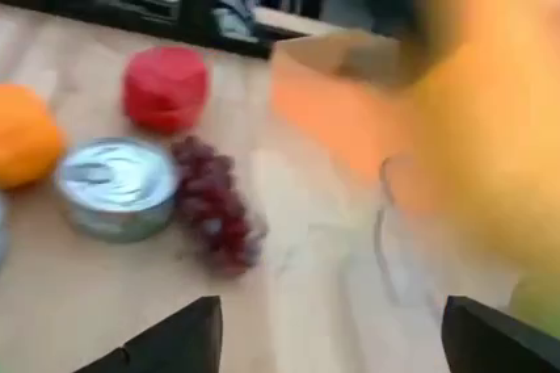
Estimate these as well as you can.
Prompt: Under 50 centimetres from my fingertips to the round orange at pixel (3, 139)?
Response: Yes

